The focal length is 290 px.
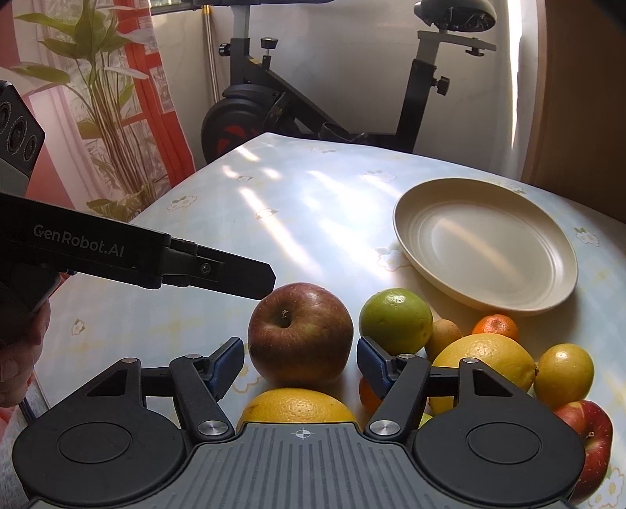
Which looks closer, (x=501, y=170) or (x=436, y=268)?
(x=436, y=268)

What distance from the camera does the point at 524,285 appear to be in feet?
0.666

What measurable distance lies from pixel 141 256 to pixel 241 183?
0.339m

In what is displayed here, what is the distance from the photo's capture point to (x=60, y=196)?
490 millimetres

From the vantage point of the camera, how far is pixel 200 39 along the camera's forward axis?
0.927 meters

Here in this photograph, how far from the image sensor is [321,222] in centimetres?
31.1

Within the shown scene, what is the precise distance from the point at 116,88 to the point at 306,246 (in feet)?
2.188

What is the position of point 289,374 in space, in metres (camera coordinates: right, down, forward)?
(-0.005, 0.046, 0.131)

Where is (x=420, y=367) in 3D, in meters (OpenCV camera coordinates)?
(0.040, 0.030, 0.088)

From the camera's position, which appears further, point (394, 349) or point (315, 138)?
point (315, 138)

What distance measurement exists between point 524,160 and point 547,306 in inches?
16.58

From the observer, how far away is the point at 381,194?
1.105 ft

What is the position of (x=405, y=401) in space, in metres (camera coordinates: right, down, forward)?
(0.028, 0.033, 0.068)

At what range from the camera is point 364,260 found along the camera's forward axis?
10.25 inches

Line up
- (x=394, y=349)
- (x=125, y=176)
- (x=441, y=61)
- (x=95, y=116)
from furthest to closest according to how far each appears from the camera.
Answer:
(x=441, y=61)
(x=125, y=176)
(x=95, y=116)
(x=394, y=349)

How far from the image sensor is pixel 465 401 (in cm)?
6.2

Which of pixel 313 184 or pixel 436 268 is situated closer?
pixel 436 268

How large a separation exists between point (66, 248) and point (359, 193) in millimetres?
323

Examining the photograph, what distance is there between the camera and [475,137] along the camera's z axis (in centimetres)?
81.9

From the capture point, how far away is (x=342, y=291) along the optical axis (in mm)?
238

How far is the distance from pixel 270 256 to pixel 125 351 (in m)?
0.164

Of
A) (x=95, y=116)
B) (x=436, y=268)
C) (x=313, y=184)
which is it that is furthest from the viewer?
(x=95, y=116)

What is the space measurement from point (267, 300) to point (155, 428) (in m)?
0.099
